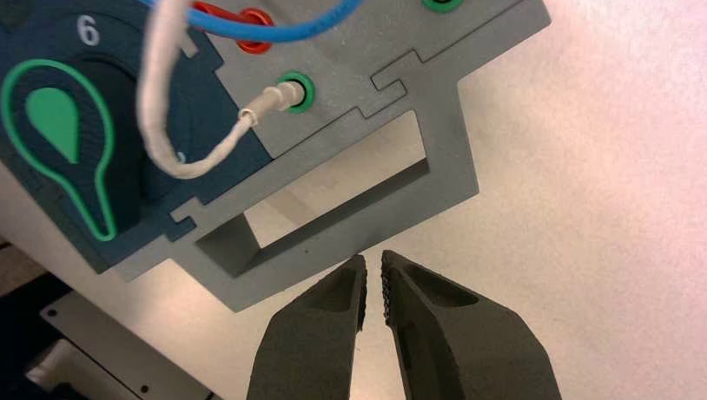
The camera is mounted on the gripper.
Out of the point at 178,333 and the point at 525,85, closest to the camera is the point at 525,85.
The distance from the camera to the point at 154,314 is 11.7 in.
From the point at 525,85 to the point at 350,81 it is 5.0 in.
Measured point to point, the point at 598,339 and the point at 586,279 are 1.7 in apart.
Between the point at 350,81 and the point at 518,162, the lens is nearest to the point at 350,81.
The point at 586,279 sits 8.8 in from the camera.
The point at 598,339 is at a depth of 9.2 in.
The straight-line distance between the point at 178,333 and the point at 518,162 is 11.2 in.
